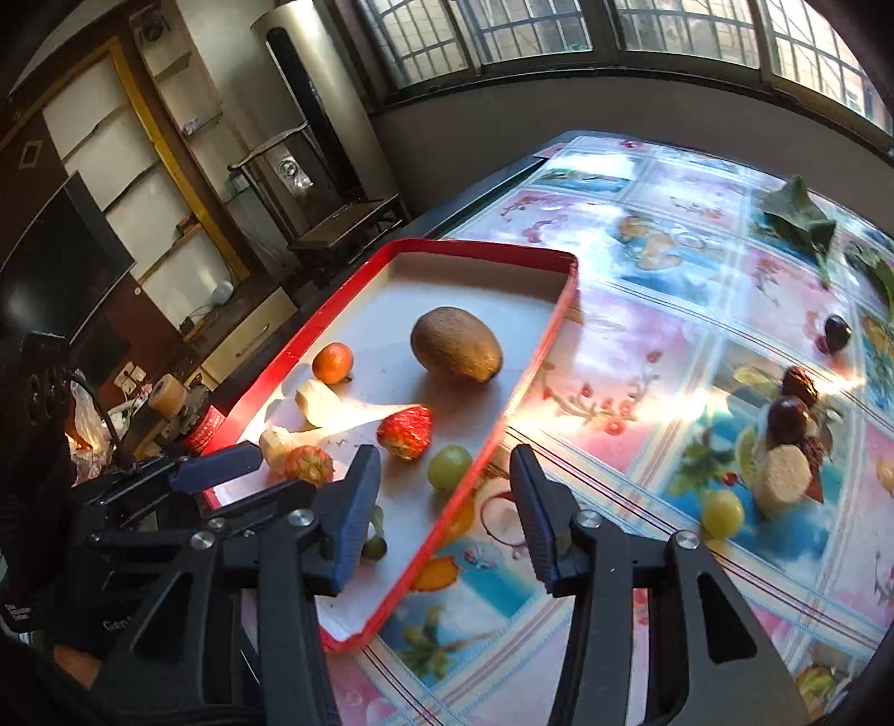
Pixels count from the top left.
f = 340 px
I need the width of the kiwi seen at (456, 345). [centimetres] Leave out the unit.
5.9

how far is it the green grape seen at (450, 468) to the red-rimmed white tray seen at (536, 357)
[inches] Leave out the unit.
2.9

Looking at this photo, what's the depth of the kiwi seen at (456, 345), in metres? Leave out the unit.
0.196

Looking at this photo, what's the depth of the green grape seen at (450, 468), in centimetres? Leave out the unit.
16.6

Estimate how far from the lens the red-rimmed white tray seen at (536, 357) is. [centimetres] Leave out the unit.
18.1

